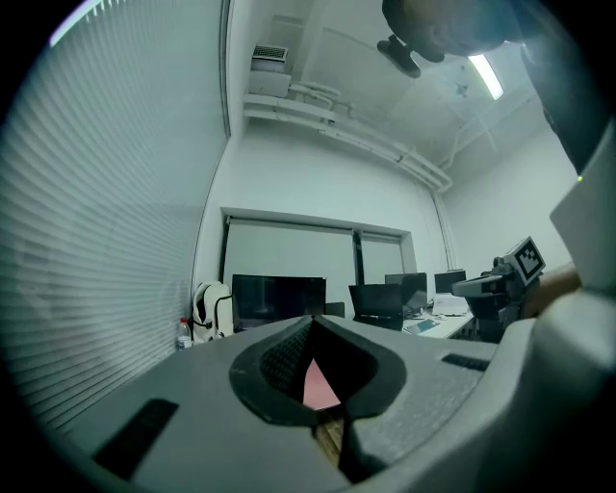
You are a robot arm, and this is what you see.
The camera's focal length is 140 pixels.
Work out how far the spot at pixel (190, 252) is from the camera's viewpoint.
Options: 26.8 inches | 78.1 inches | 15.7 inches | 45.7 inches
26.8 inches
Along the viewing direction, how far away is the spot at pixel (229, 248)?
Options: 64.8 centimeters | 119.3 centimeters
119.3 centimeters
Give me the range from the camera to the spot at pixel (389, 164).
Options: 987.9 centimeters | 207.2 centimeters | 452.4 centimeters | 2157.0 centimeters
207.2 centimeters
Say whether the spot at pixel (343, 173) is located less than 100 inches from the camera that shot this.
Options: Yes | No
Yes
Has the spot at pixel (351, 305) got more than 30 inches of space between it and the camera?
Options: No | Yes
Yes
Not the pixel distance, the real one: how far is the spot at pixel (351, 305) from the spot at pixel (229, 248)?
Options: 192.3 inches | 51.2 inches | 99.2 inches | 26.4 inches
51.2 inches
